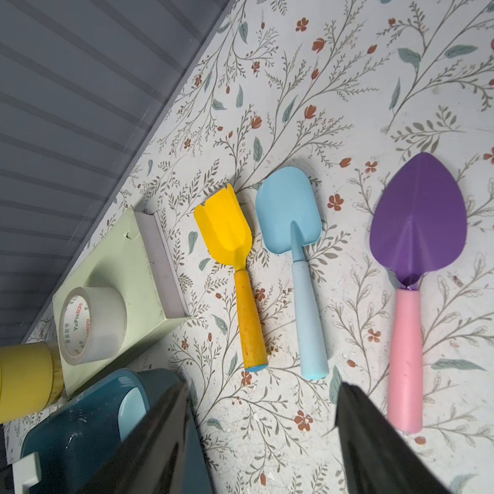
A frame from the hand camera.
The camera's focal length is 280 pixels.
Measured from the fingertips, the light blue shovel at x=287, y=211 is 0.228 m away.
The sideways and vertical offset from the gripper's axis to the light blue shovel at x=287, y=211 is 0.021 m to the right and 0.020 m down.
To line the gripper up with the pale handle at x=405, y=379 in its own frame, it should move 0.106 m to the right and 0.095 m down.
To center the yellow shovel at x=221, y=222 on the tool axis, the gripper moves 0.059 m to the left and 0.048 m down.
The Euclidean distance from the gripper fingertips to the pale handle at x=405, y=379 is 0.166 m.
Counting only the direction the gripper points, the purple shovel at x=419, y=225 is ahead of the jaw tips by 0.143 m.
